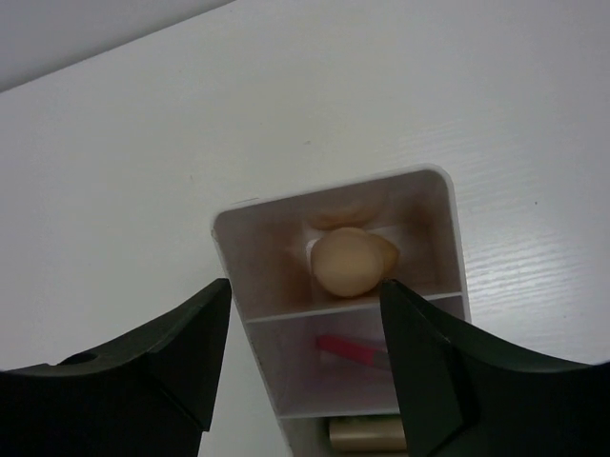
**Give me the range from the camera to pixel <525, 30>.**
Around 25.4cm.

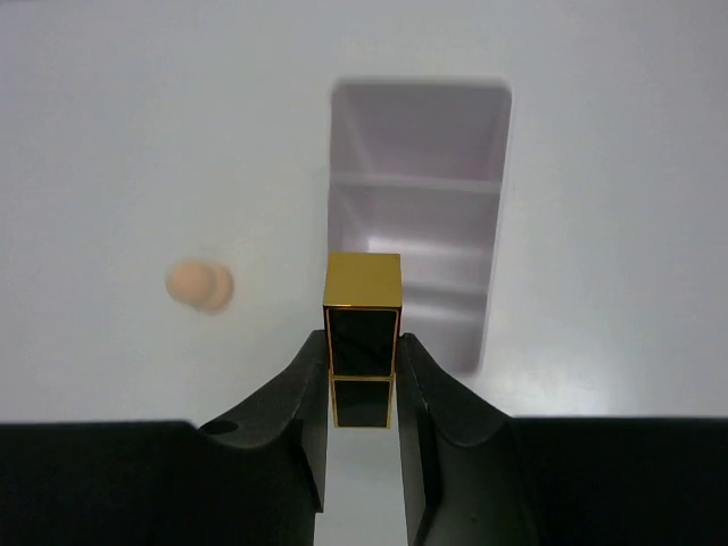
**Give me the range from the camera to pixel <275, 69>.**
Around 40.0cm.

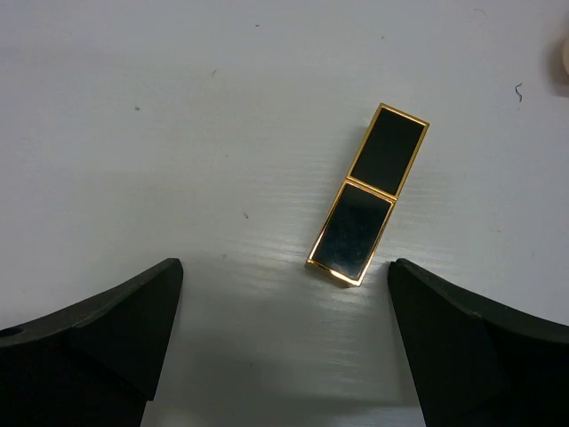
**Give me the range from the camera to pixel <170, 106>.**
Around 17.2cm.

